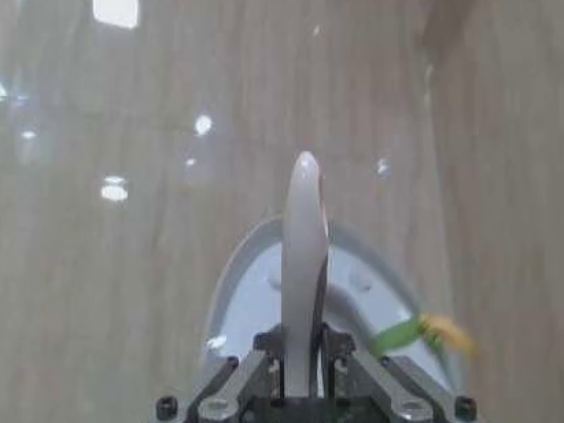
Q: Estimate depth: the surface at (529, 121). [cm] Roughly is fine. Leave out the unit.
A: 93
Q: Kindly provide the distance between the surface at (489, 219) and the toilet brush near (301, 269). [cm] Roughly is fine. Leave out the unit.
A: 94
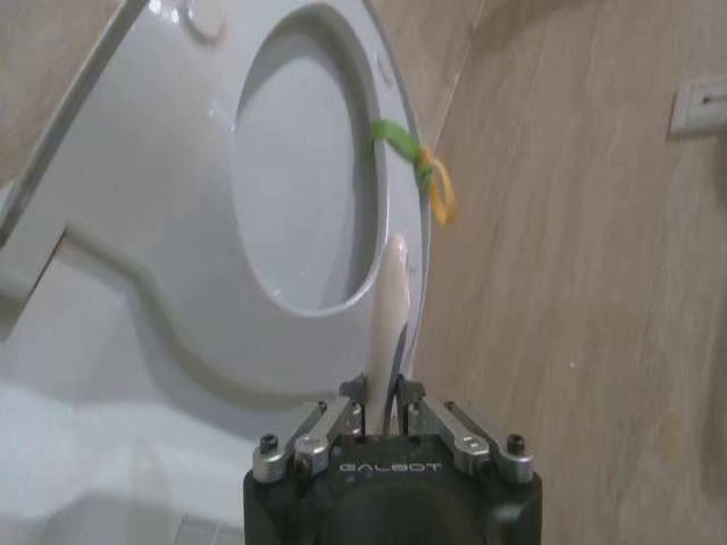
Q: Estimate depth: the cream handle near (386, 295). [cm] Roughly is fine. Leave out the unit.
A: 21
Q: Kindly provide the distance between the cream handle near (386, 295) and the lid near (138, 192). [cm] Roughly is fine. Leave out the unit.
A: 21
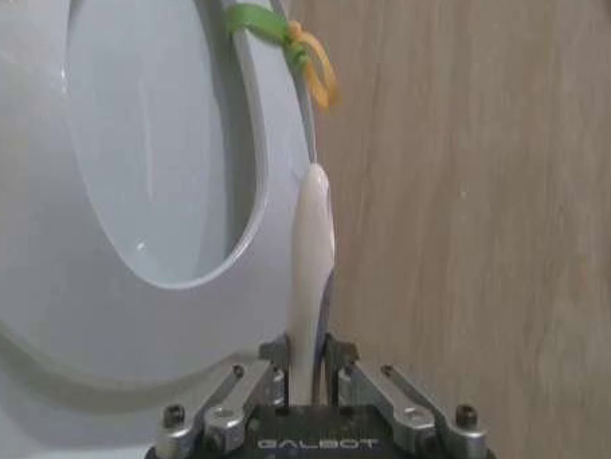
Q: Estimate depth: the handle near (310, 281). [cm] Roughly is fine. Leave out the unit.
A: 21
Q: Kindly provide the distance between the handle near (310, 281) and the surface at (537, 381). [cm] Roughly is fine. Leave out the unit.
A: 53
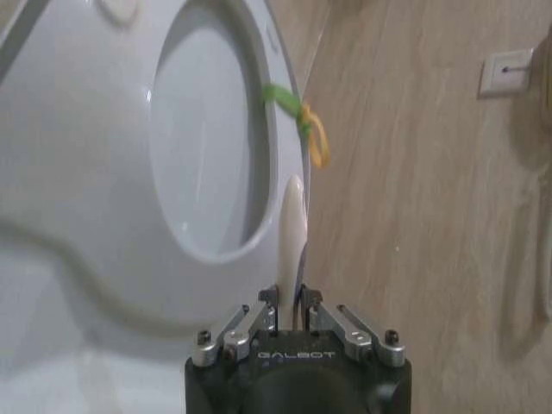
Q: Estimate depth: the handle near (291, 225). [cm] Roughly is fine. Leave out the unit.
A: 21
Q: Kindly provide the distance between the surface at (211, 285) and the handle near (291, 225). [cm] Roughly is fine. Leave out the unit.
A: 17
